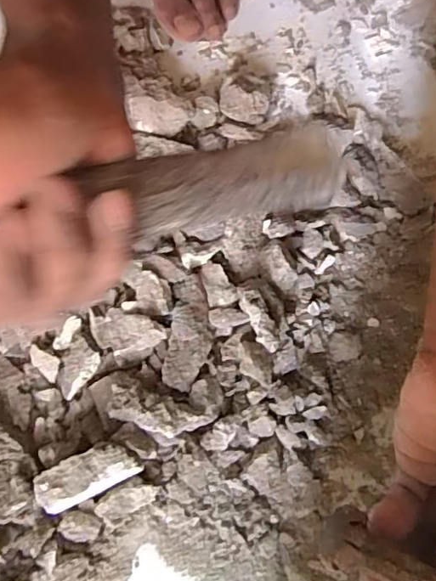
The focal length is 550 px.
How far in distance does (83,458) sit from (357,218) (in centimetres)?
23.1

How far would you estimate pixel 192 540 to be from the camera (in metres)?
0.353

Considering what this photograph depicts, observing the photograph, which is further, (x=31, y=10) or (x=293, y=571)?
(x=293, y=571)

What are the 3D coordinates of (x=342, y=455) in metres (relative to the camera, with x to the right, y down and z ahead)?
(0.080, 0.105, 0.358)

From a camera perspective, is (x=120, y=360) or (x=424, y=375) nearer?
(x=424, y=375)

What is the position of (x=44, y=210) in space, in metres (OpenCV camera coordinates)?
(-0.055, -0.026, 0.178)

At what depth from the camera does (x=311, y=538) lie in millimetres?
352

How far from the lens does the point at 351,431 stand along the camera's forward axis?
35.9cm

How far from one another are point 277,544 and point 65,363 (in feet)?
0.570

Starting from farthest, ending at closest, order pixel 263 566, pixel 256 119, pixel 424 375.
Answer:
pixel 256 119
pixel 263 566
pixel 424 375

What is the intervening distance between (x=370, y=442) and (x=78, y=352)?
0.645 ft

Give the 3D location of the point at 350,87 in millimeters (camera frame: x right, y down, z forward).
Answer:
(101, -155, 408)

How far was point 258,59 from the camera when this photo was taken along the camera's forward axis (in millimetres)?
411

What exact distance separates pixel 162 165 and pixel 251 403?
0.191 m

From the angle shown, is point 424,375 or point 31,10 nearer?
point 31,10

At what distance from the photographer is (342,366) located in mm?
366

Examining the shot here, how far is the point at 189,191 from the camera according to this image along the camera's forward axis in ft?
0.687

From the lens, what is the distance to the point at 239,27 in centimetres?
41.5

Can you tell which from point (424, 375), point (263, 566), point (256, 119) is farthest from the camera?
point (256, 119)

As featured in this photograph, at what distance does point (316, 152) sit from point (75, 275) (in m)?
0.119

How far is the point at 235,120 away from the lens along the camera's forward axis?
387mm

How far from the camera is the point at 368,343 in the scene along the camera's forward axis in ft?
1.216

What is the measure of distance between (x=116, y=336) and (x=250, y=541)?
0.151 m
